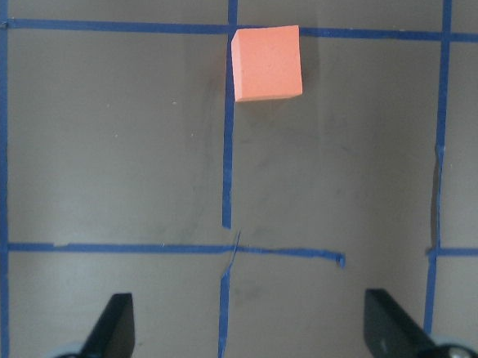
Input: Please report the up or down distance, in the wrist camera image, between the gripper's pointing line and the block at column 264, row 53.
Output: Should be 13.9 centimeters up.
Input: Forward distance along the gripper's pointing direction, fingertips to the block at column 264, row 53?
Output: Around 20.6 centimeters to go.
Input: Is the block at column 264, row 53 left or right of the robot hand?
Output: Right, judging by the image.
